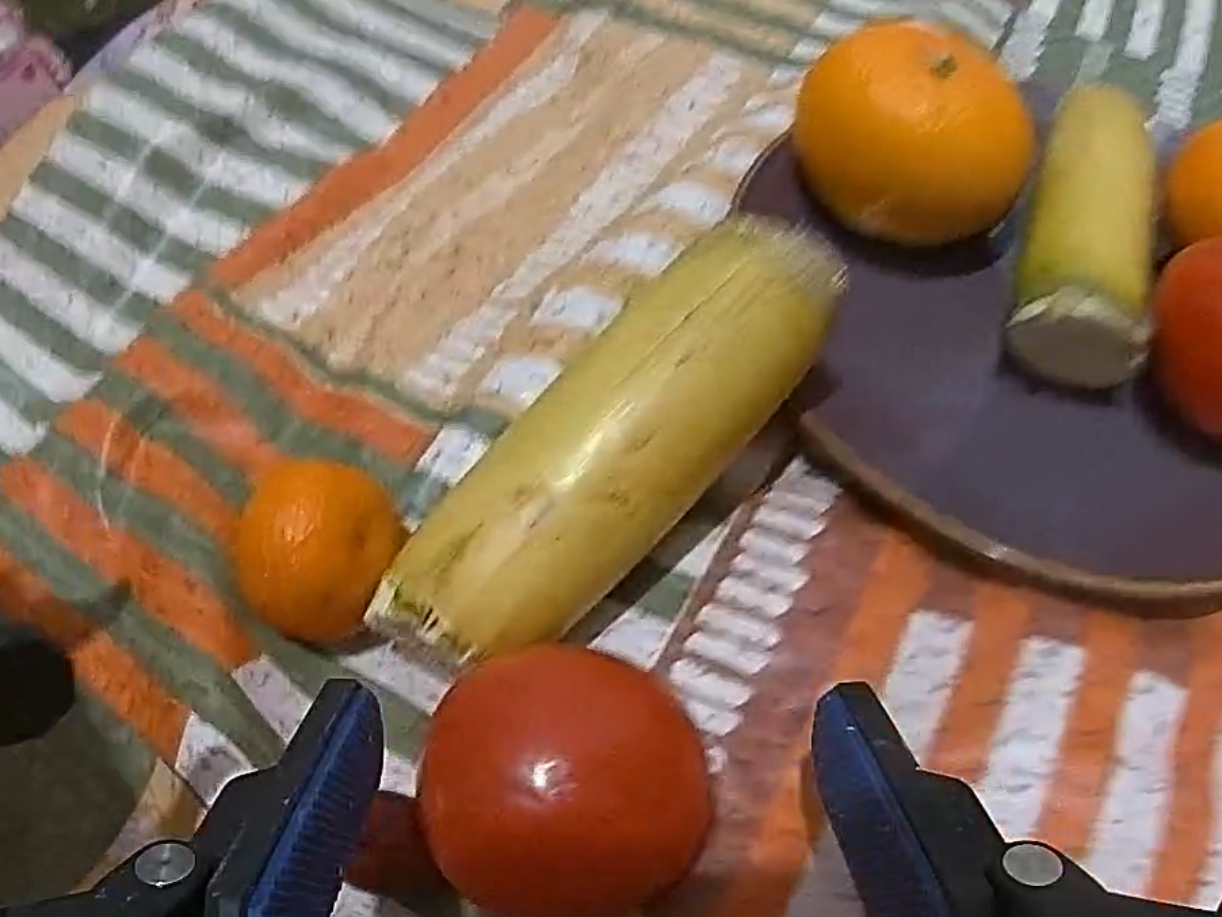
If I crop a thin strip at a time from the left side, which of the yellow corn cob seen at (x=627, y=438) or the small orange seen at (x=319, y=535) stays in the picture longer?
the yellow corn cob
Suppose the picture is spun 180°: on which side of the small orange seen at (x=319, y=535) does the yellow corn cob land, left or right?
left
